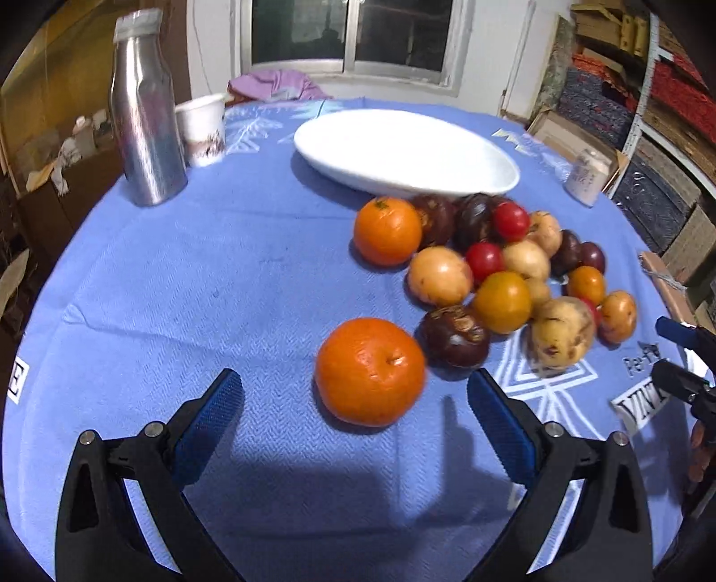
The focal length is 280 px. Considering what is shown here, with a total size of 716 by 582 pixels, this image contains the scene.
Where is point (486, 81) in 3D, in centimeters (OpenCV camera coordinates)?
(73.2, -117.8, 104.2)

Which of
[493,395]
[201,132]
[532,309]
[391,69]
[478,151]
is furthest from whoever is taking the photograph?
[391,69]

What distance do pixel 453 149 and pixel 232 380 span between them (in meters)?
0.379

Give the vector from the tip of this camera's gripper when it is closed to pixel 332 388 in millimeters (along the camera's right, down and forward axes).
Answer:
(-8, 1, -30)

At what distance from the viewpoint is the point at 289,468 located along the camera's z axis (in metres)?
0.103

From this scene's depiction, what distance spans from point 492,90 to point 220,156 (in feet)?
5.152

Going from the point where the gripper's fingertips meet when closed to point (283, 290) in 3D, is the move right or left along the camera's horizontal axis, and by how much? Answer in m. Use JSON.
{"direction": "left", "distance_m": 0.044}

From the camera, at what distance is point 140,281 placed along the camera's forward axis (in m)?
0.159

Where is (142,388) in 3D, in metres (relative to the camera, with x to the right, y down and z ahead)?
(-0.117, 0.052, 0.113)

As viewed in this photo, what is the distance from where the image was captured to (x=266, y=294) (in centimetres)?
16.4

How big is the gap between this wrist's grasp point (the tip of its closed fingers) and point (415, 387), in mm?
37

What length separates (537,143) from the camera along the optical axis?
0.483 metres

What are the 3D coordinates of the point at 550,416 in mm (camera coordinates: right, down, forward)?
(117, 72, 121)

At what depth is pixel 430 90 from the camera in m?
1.121

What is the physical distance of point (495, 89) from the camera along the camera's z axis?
1.068m

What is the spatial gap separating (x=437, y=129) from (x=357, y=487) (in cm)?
42.6

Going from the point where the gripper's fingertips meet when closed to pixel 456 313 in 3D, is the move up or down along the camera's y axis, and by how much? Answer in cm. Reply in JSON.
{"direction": "up", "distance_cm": 2.5}

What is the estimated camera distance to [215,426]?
0.081 meters

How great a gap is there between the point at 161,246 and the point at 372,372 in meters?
0.198

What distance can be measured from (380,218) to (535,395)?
14.6 cm

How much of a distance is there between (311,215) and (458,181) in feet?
0.559

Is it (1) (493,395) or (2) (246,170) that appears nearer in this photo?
(1) (493,395)

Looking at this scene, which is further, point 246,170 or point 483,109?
point 483,109

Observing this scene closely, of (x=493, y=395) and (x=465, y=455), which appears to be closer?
(x=493, y=395)

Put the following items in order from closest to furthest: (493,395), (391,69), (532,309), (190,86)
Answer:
(493,395)
(532,309)
(190,86)
(391,69)

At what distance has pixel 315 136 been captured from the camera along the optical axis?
0.289 metres

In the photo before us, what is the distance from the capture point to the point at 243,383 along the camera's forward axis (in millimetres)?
127
